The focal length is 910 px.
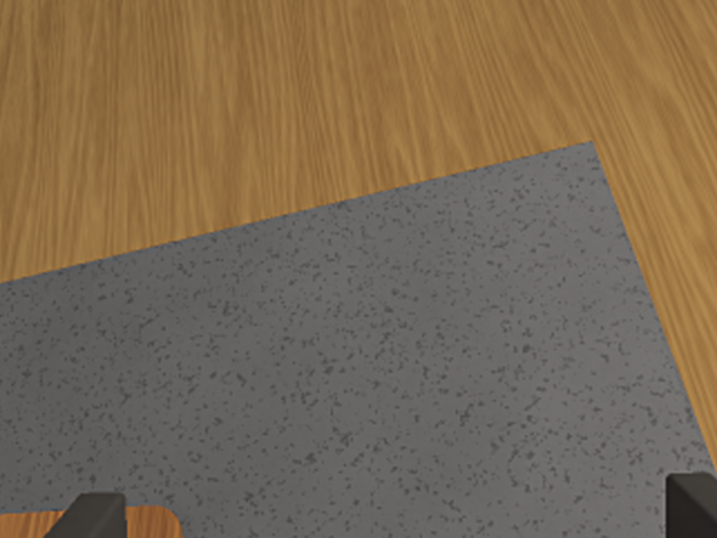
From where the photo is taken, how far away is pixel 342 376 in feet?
1.18

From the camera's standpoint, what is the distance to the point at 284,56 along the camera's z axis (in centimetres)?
136.3

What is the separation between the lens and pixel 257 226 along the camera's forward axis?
1.323ft

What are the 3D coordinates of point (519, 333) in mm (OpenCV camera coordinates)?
(62, 25, 352)

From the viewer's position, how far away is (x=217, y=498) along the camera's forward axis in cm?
34.5

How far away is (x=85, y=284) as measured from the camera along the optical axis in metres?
0.41

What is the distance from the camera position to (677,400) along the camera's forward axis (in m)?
0.33

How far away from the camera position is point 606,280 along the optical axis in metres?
0.35

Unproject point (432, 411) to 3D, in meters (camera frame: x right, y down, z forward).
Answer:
(0.027, 0.053, 0.344)

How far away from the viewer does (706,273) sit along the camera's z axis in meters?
1.05

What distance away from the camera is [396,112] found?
1.26 m
